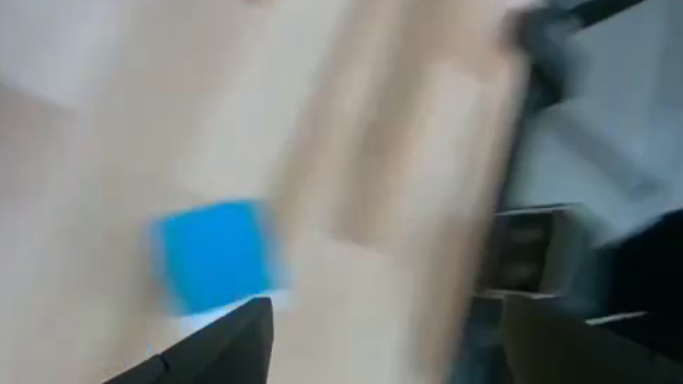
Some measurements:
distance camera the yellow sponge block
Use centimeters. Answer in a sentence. I can't answer that: there isn't a yellow sponge block in the photo.
what's the side-to-side gap from the fingers to the block at (211,253)
Use centimeters. Answer in a sentence. The horizontal offset in the image from the tool tip to the block at (211,253) is 5.5 centimeters to the left.
